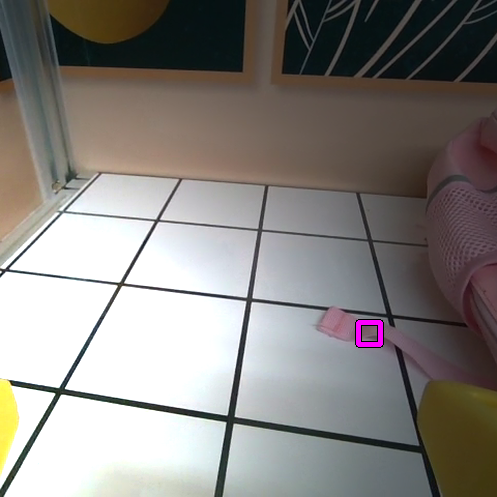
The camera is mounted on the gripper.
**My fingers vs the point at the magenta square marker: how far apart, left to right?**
4.0 in to the right

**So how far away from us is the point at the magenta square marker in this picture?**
10.5 in

